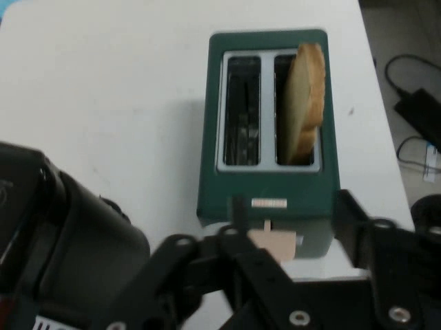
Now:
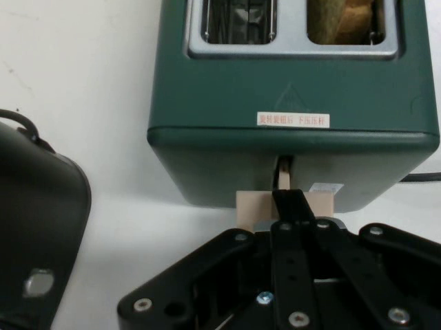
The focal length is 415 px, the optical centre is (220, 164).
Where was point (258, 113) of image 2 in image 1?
[252, 198]
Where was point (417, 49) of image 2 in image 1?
[330, 167]
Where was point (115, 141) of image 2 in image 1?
[164, 215]
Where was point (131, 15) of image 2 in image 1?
[174, 131]
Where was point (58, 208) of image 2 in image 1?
[135, 258]
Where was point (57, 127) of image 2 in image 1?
[126, 206]
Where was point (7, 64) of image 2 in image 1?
[92, 165]
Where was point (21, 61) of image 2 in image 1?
[102, 163]
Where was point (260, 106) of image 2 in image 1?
[253, 196]
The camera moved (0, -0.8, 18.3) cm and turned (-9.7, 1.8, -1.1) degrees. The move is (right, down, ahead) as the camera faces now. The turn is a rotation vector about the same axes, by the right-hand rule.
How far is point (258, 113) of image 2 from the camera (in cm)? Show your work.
In image 1: (252, 198)
Lens distortion: small
Corrected for the turn = (252, 198) rotated by (9.7, -1.8, 1.1) degrees = (239, 128)
Parallax in x = 239 - 258 = -19 px
Pixels from centre = 239 - 220 = 19 px
Depth = (focal length * move right - pixels from centre * move ahead) / parallax = (415 * 0 - 19 * 18.3) / (-19) = (0 - 347.7) / (-19) = -347.7 / (-19) = 18.3 cm
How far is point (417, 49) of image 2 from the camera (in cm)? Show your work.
In image 1: (330, 167)
Lens distortion: small
Corrected for the turn = (330, 167) rotated by (9.7, -1.8, 1.1) degrees = (318, 98)
Parallax in x = 318 - 417 = -99 px
Pixels from centre = 318 - 220 = 98 px
Depth = (focal length * move right - pixels from centre * move ahead) / parallax = (415 * 0 - 98 * 18.3) / (-99) = (0 - 1793.4) / (-99) = -1793.4 / (-99) = 18.1 cm
